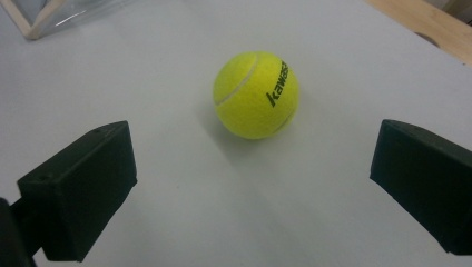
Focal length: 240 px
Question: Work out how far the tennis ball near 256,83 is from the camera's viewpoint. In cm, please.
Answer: I'd say 15.9 centimeters.

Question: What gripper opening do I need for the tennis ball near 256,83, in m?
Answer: Around 0.060 meters, I'd say.

